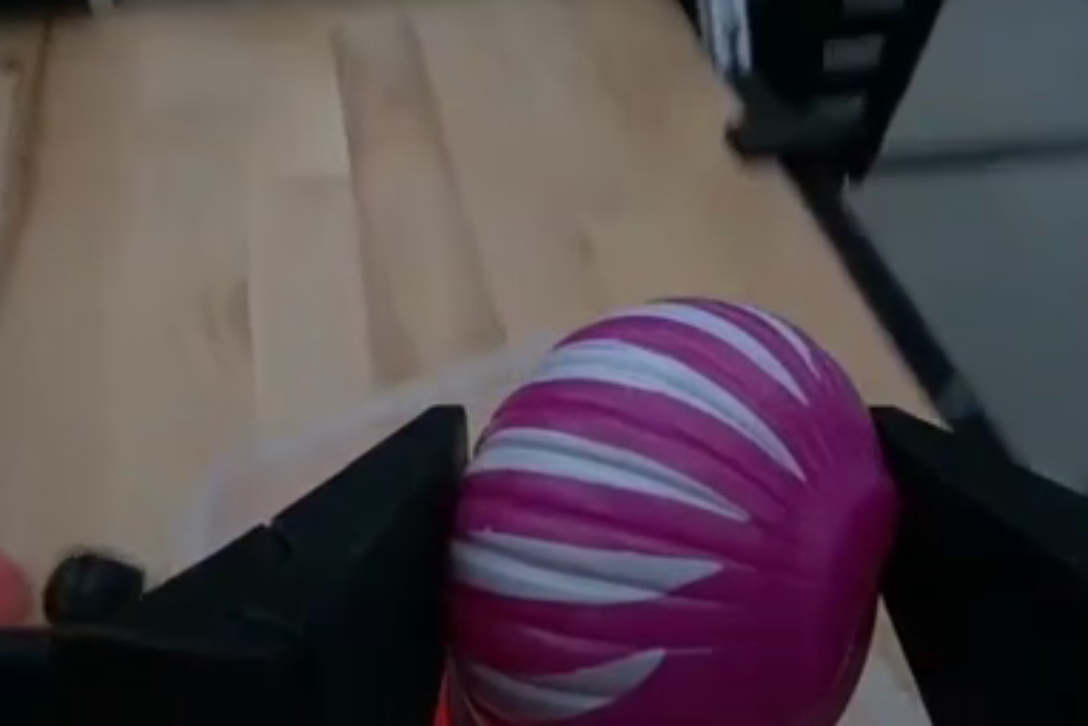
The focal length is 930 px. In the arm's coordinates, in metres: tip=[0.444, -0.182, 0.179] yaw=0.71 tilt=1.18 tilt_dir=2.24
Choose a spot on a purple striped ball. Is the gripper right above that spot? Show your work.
Purple striped ball: pixel (667, 548)
Going straight down, the gripper lands at: (667, 463)
Gap right in the picture ≈ -0.004 m
Gap up in the picture ≈ -0.022 m
Picture right, in the arm's axes = (cos(yaw), sin(yaw)) = (cos(0.71), sin(0.71)) = (0.758, 0.652)
Picture up, in the arm's axes = (-sin(yaw), cos(yaw)) = (-0.652, 0.758)
Move = gap right × picture right + gap up × picture up = -0.004 × (0.758, 0.652) + (-0.022) × (-0.652, 0.758) = (0.011, -0.019) m
New position = tip + move = (0.444, -0.182) + (0.011, -0.019) = (0.455, -0.201) m
Length of the move = √(0.011² + (-0.019)²) = 0.022 m
Lined up (within 0.02 m)? 0.022 ≥ 0.02, so no
